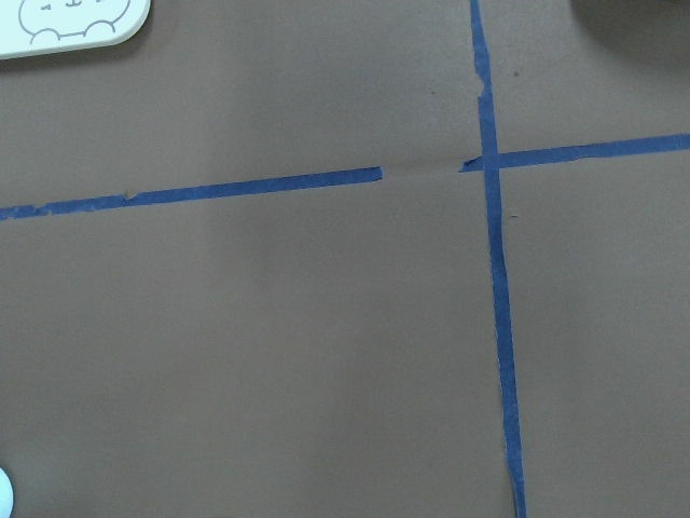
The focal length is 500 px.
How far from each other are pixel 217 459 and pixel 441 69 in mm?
310

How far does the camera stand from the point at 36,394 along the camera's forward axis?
377 mm

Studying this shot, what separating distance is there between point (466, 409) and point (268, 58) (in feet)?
0.92

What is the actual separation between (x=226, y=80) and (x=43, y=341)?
24.2cm

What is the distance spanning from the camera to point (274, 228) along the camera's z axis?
0.35m

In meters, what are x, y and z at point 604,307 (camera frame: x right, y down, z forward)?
(0.160, 0.031, 0.309)

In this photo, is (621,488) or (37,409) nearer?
(621,488)

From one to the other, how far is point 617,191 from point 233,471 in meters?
0.31

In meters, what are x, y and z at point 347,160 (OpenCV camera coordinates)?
(0.001, -0.068, 0.347)

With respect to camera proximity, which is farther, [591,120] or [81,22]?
[81,22]

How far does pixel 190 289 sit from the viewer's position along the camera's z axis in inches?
14.20

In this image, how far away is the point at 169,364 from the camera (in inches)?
14.13

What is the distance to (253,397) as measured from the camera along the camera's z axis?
13.59 inches

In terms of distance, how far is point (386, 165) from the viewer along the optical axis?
34.2 cm

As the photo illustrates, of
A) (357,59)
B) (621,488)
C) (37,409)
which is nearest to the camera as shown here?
(621,488)

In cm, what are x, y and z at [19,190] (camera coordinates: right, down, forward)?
(-25.9, -5.3, 39.5)

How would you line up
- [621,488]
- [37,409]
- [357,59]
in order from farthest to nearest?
1. [37,409]
2. [357,59]
3. [621,488]

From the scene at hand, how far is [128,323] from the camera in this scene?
36.8 cm

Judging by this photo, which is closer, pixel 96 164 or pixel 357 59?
pixel 357 59

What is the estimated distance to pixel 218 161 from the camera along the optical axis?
36.5 centimetres

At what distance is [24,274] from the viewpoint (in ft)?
1.27

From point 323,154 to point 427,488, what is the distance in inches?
9.14

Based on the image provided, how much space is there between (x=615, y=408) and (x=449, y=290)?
12.1 cm
